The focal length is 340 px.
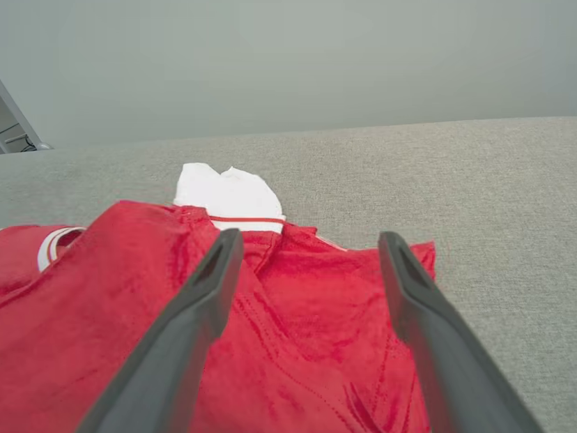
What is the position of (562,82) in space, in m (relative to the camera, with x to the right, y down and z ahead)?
(0.448, -0.219, 0.530)

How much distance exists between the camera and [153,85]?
2.123 feet

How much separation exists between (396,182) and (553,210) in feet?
0.417

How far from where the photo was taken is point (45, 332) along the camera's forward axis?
208 millimetres

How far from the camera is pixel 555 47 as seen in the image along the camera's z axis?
0.498 metres

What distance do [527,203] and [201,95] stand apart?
563 millimetres

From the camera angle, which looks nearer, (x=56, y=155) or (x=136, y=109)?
(x=56, y=155)

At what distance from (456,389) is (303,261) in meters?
0.179

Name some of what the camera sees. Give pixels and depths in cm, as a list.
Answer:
- grey table [549,188]: 28.9 cm

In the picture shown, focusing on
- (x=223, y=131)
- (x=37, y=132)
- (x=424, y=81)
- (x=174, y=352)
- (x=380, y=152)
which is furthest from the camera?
(x=37, y=132)

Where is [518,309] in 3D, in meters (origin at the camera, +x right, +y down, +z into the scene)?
(0.145, 0.058, 0.210)

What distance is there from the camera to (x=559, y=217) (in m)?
0.263

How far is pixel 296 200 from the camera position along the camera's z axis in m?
0.313

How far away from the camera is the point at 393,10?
1.636 ft

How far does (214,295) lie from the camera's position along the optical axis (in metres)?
0.083

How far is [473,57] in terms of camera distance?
0.526m

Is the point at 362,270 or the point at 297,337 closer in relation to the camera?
the point at 297,337

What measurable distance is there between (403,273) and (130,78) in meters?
0.703
